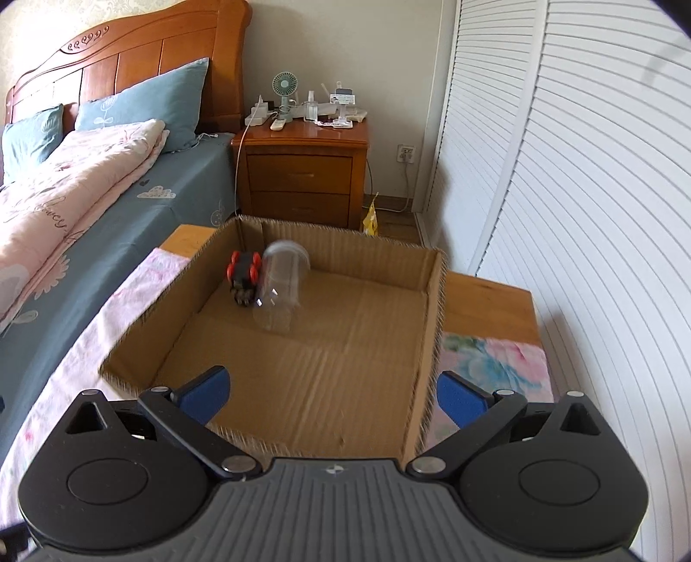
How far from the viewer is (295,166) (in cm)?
105.5

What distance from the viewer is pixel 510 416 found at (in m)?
0.071

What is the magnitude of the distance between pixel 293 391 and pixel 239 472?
8.90 inches

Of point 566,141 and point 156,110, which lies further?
point 156,110

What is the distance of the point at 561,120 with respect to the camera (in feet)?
1.253

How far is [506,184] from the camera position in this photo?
2.006 feet

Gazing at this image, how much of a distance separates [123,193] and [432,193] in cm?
124.5

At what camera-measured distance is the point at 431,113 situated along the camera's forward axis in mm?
1208

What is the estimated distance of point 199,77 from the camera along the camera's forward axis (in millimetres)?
937

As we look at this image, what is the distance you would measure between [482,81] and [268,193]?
0.844 m

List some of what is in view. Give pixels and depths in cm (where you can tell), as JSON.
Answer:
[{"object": "black toy car", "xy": [244, 276], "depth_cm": 31.4}, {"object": "cardboard box", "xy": [432, 302]}, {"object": "clear plastic cup", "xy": [281, 285]}]

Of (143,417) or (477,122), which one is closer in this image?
(143,417)

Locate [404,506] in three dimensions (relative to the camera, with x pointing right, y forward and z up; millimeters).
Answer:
(12, 44, -34)

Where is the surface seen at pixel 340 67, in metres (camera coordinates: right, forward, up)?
(0.029, 1.110, 0.961)

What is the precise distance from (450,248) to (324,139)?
591 mm

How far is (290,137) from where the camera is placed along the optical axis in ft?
3.245

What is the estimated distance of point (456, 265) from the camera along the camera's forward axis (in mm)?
1038

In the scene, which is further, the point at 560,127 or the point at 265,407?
the point at 560,127
